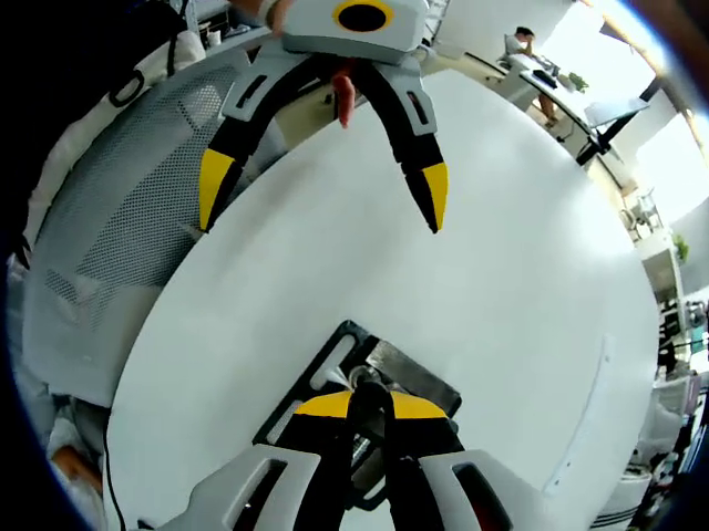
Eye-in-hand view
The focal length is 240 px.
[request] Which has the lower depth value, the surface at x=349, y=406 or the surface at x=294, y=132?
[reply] the surface at x=349, y=406
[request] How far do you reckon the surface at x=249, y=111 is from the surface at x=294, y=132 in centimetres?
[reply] 135.2 cm
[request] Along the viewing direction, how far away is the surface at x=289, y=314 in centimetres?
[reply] 20.1 cm
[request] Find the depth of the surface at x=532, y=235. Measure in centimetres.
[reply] 26.7 cm
